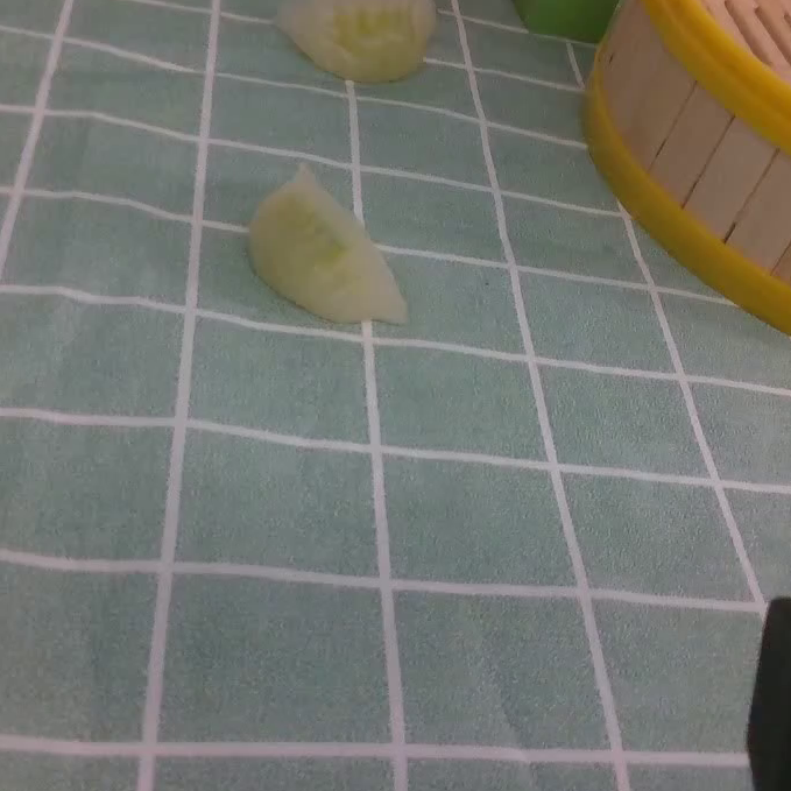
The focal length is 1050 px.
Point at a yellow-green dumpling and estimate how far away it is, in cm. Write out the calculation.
Position in the image: (361, 26)
Endpoints: (287, 33), (431, 33)
Span in pixels = 431 - 287 = 144 px
Actual span ~ 5.3 cm
Distance = focal length * actual span / span in pixels = 1050 * 5.3 / 144 = 38.6 cm
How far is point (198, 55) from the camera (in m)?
0.363
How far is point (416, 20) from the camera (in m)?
0.389
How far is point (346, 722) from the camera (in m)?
0.209
